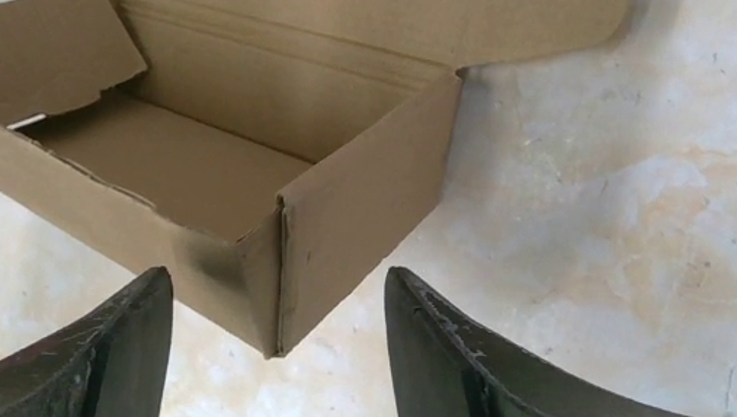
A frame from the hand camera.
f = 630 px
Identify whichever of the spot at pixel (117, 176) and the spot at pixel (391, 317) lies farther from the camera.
spot at pixel (117, 176)
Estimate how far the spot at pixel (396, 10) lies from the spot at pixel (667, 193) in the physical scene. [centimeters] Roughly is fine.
11
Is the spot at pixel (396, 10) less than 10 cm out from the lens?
Nope
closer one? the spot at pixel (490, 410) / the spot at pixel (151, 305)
spot at pixel (490, 410)
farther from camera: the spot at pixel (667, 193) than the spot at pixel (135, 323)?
Yep
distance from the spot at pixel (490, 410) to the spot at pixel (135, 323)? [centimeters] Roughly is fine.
6
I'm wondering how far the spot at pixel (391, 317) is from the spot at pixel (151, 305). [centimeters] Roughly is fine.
5
